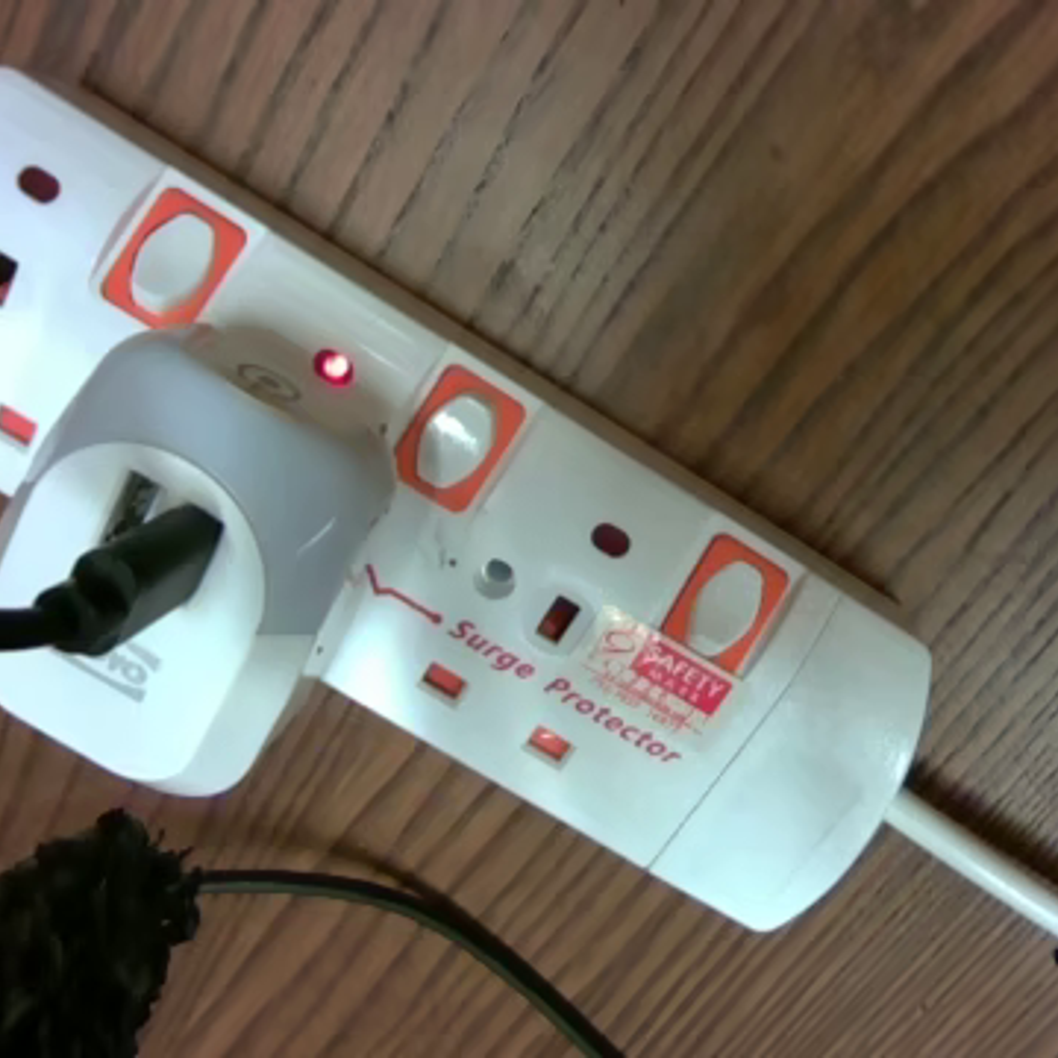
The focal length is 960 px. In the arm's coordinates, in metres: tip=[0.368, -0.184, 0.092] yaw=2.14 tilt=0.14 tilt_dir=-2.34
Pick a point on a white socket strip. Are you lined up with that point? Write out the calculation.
White socket strip: at (586, 627)
Where the gripper would land: (657, 606)
Gap right in the image ~ -0.014 m
Gap up in the image ~ -0.004 m
Image right, in the arm's axes = (cos(yaw), sin(yaw)) = (cos(2.14), sin(2.14)) = (-0.539, 0.842)
Image up, in the arm's axes = (-sin(yaw), cos(yaw)) = (-0.842, -0.539)
Move = gap right * image right + gap up * image up = -0.014 * (-0.539, 0.842) + (-0.004) * (-0.842, -0.539) = (0.011, -0.010) m
Target = tip + move = (0.368, -0.184) + (0.011, -0.010) = (0.379, -0.194) m
Distance to move = sqrt(0.011**2 + (-0.010)**2) = 0.015 m
Lined up (within 0.02 m)? 0.015 < 0.02, so yes
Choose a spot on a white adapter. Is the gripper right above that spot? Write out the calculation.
White adapter: at (168, 706)
Where the gripper would land: (657, 606)
Gap right in the image ~ -0.071 m
Gap up in the image ~ -0.005 m
Image right, in the arm's axes = (cos(yaw), sin(yaw)) = (cos(2.14), sin(2.14)) = (-0.539, 0.842)
Image up, in the arm's axes = (-sin(yaw), cos(yaw)) = (-0.842, -0.539)
Move = gap right * image right + gap up * image up = -0.071 * (-0.539, 0.842) + (-0.005) * (-0.842, -0.539) = (0.042, -0.057) m
Target = tip + move = (0.368, -0.184) + (0.042, -0.057) = (0.410, -0.241) m
Distance to move = sqrt(0.042**2 + (-0.057)**2) = 0.071 m
Lined up (within 0.02 m)? 0.071 >= 0.02, so no
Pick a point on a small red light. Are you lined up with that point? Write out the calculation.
Small red light: at (333, 362)
Where the gripper would land: (657, 606)
Gap right in the image ~ -0.055 m
Gap up in the image ~ 0.041 m
Image right, in the arm's axes = (cos(yaw), sin(yaw)) = (cos(2.14), sin(2.14)) = (-0.539, 0.842)
Image up, in the arm's axes = (-sin(yaw), cos(yaw)) = (-0.842, -0.539)
Move = gap right * image right + gap up * image up = -0.055 * (-0.539, 0.842) + 0.041 * (-0.842, -0.539) = (-0.005, -0.068) m
Target = tip + move = (0.368, -0.184) + (-0.005, -0.068) = (0.363, -0.252) m
Distance to move = sqrt((-0.005)**2 + (-0.068)**2) = 0.068 m
Lined up (within 0.02 m)? 0.068 >= 0.02, so no
